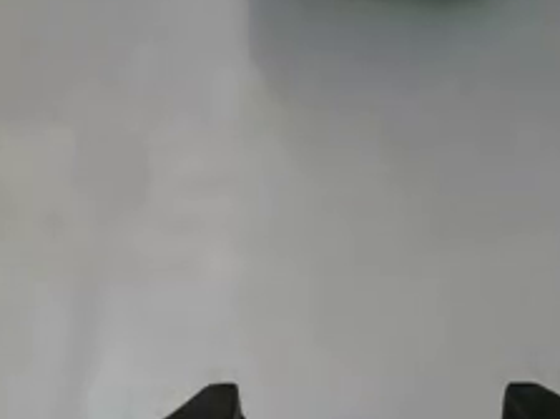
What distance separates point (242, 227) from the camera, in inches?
8.4 in
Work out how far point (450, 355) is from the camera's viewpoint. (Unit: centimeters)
19.5 cm
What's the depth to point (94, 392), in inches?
7.7 in
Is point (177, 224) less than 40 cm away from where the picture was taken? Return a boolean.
true
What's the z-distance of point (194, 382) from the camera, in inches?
7.7 in
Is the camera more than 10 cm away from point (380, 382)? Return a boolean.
true
